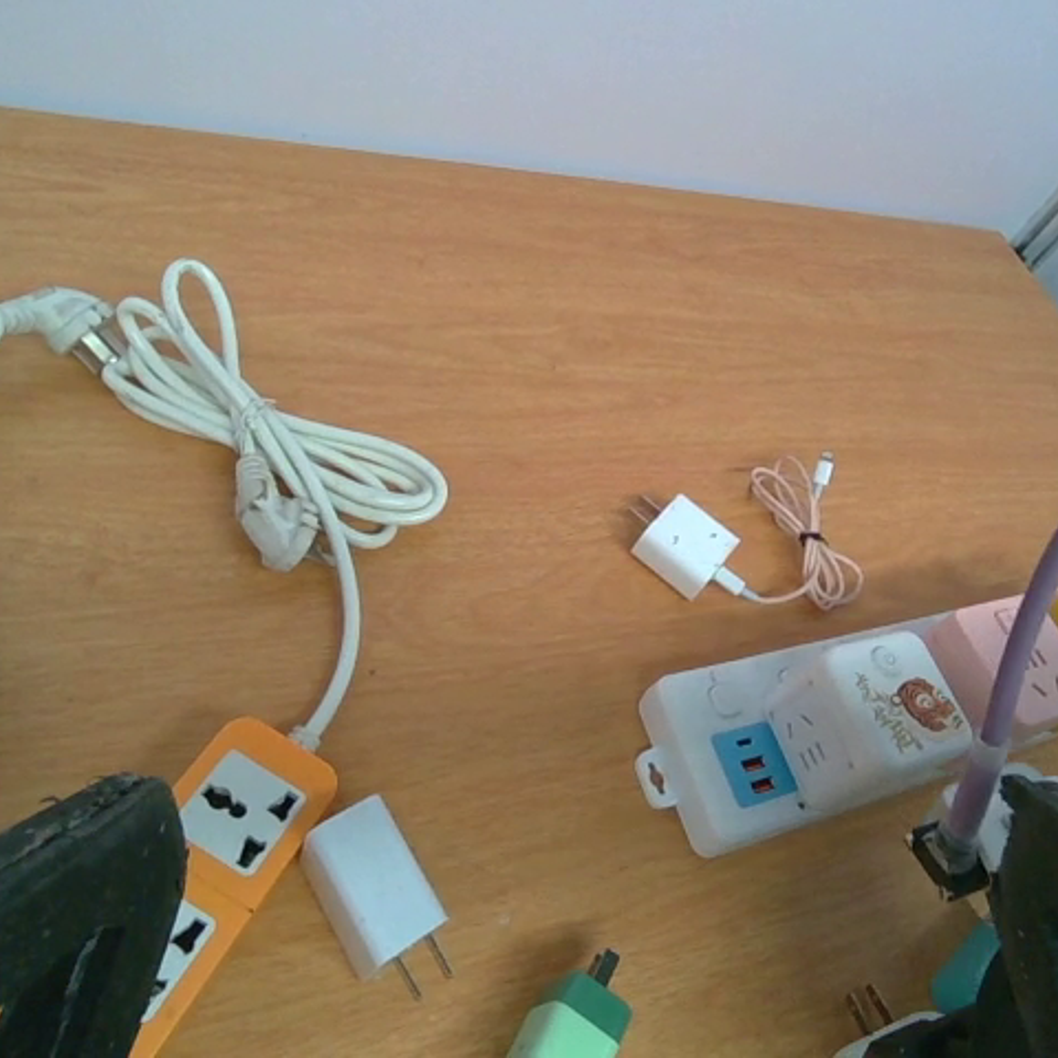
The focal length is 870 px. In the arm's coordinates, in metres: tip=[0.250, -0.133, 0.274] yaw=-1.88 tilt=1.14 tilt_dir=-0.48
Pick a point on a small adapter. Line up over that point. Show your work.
Small adapter: at (580, 1019)
Where the gripper would land: below the image
Offset right in the image ≈ 0.080 m
Offset up in the image ≈ 0.013 m
Image right, in the arm's axes = (cos(yaw), sin(yaw)) = (cos(-1.88), sin(-1.88)) = (-0.304, -0.953)
Image up, in the arm's axes = (-sin(yaw), cos(yaw)) = (0.953, -0.304)
Move = offset right * image right + offset up * image up = 0.080 * (-0.304, -0.953) + 0.013 * (0.953, -0.304) = (-0.012, -0.080) m
Goal = tip + move = (0.250, -0.133) + (-0.012, -0.080) = (0.238, -0.213) m
Length of the move = sqrt((-0.012)^2 + (-0.080)^2) = 0.081 m
Lined up before moving (within 0.02 m)? 0.081 >= 0.02, so no
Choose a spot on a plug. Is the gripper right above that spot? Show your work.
Plug: at (684, 545)
Where the gripper would land: below the image
Offset right in the image ≈ 0.138 m
Offset up in the image ≈ 0.234 m
Image right, in the arm's axes = (cos(yaw), sin(yaw)) = (cos(-1.88), sin(-1.88)) = (-0.304, -0.953)
Image up, in the arm's axes = (-sin(yaw), cos(yaw)) = (0.953, -0.304)
Move = offset right * image right + offset up * image up = 0.138 * (-0.304, -0.953) + 0.234 * (0.953, -0.304) = (0.181, -0.203) m
Goal = tip + move = (0.250, -0.133) + (0.181, -0.203) = (0.431, -0.336) m
Length of the move = sqrt(0.181^2 + (-0.203)^2) = 0.272 m
Lined up (within 0.02 m)? 0.272 >= 0.02, so no
